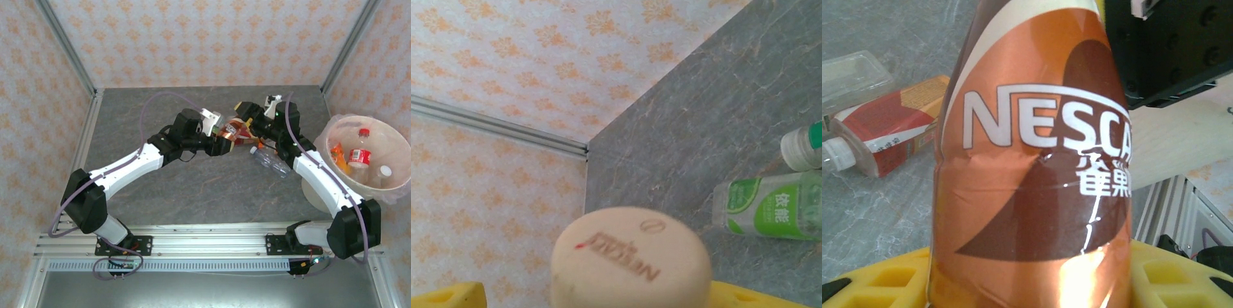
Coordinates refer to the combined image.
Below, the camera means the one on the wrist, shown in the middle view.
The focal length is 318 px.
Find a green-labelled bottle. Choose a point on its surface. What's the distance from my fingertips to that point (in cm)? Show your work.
Where the fingertips would meet: at (592, 295), depth ≈ 9.3 cm
Green-labelled bottle: at (781, 208), depth ≈ 27.8 cm
Ahead = object depth - fingertip depth = 27.8 - 9.3 = 18.5 cm
Right of the fingertips ≈ 16.8 cm
Down from the fingertips ≈ -0.7 cm
Straight-line distance = √(ahead² + right² + down²) = √(18.5² + 16.8² + (-0.7)²) = 25.0 cm
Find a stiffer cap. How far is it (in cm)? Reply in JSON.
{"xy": [630, 268], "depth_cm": 6.1}
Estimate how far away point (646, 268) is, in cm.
6.1
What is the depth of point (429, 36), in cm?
57.4
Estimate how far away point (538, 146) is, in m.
0.896
